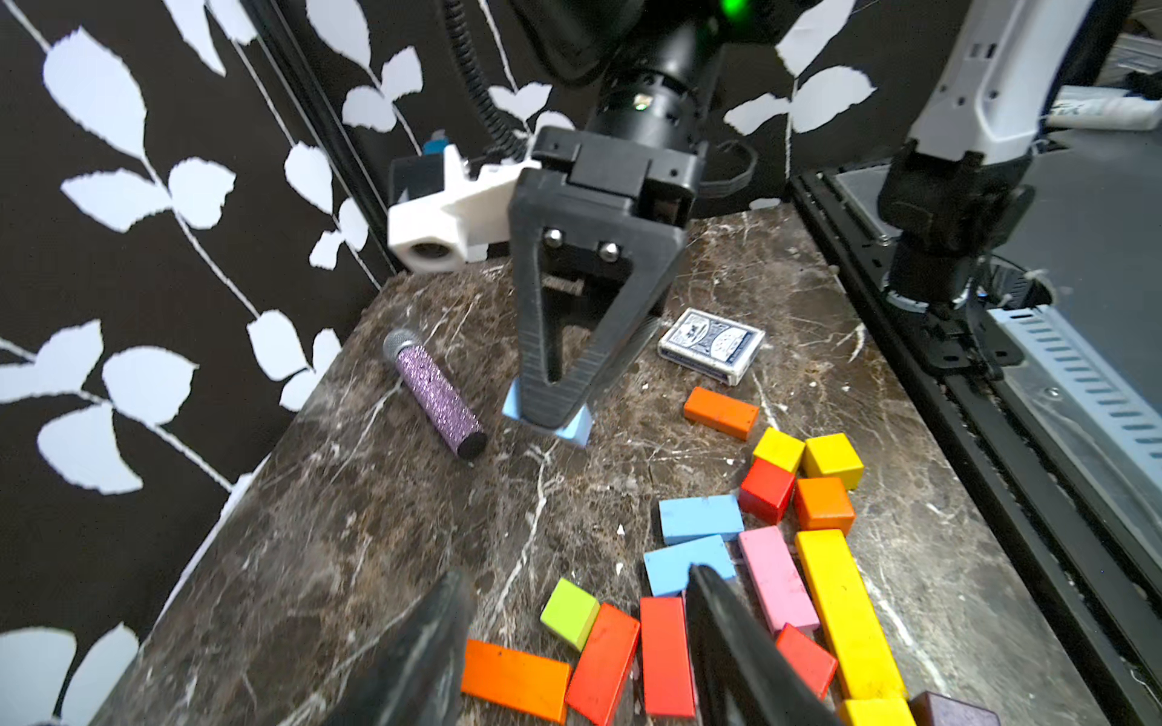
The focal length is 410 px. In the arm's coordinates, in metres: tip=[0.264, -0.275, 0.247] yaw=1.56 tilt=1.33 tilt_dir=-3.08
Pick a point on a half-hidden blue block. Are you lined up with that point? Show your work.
Half-hidden blue block: at (667, 563)
Going straight down, the gripper lands: below the picture
Gap right in the picture ~ 0.012 m
Gap up in the picture ~ 0.091 m
Picture right, in the arm's axes = (cos(yaw), sin(yaw)) = (cos(1.56), sin(1.56)) = (0.011, 1.000)
Picture up, in the arm's axes = (-sin(yaw), cos(yaw)) = (-1.000, 0.011)
Move = gap right * picture right + gap up * picture up = 0.012 * (0.011, 1.000) + 0.091 * (-1.000, 0.011) = (-0.091, 0.013) m
Target = tip + move = (0.264, -0.275) + (-0.091, 0.013) = (0.173, -0.262) m
Length of the move = sqrt((-0.091)**2 + 0.013**2) = 0.092 m
Lined up (within 0.02 m)? 0.092 >= 0.02, so no
